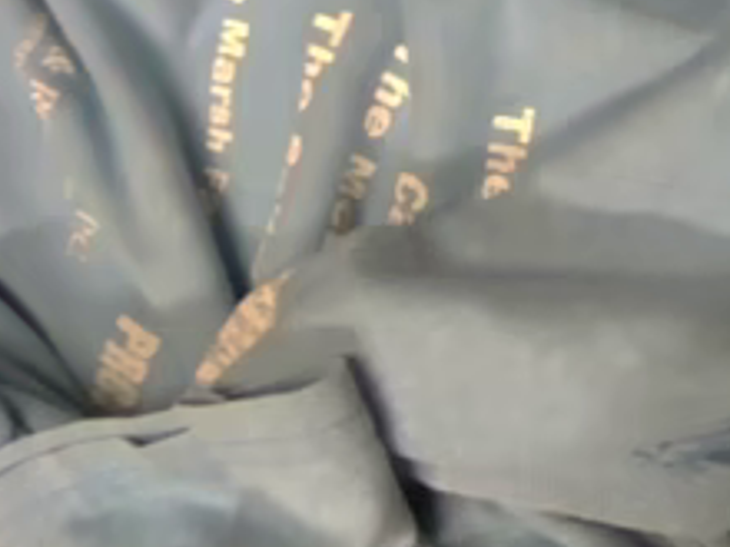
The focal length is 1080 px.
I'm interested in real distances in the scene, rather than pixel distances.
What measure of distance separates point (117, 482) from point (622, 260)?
0.377 feet

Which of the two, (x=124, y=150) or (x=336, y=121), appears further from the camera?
(x=124, y=150)

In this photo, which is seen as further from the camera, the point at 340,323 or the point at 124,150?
the point at 124,150

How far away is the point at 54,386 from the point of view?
0.957 feet

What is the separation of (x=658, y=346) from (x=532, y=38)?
0.224ft

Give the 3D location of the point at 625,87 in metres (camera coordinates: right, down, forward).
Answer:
(0.052, -0.037, 0.213)

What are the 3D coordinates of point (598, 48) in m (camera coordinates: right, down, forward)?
(0.047, -0.045, 0.214)

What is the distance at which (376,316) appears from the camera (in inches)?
8.23

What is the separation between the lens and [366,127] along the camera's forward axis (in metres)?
0.242

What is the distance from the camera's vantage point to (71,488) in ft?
0.792

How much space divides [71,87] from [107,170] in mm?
22

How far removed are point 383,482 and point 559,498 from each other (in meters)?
0.035

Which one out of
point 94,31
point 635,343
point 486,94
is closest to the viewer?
point 635,343

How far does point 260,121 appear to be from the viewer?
0.254 metres

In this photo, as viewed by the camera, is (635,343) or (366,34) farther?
(366,34)

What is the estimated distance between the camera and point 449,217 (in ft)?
0.761

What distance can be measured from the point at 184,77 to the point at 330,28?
0.133ft

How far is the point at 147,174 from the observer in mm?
270

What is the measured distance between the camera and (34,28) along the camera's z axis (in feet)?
0.923

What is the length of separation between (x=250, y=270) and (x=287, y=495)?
66mm

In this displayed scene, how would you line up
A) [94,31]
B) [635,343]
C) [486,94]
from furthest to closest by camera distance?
[94,31] > [486,94] > [635,343]

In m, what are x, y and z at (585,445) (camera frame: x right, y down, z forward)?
(0.042, 0.033, 0.202)

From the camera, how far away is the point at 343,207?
24.7 centimetres
